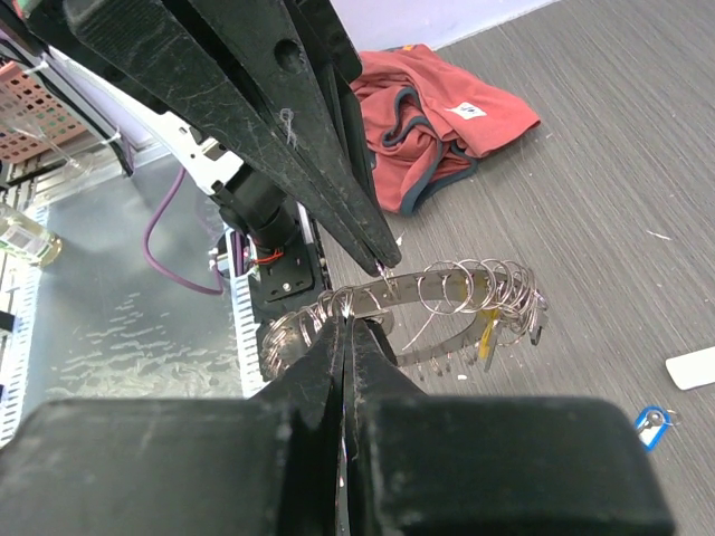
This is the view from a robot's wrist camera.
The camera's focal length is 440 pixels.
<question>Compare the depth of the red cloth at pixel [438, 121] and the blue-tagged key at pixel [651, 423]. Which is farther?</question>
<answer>red cloth</answer>
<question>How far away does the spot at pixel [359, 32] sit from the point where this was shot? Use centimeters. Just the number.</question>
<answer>71.3</answer>
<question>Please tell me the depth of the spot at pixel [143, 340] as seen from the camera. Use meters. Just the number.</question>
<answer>0.603</answer>
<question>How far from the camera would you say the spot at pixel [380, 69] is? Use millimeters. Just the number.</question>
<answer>602</answer>
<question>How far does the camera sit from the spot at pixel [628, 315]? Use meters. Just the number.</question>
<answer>0.454</answer>
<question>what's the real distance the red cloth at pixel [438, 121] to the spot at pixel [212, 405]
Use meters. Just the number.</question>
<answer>0.565</answer>
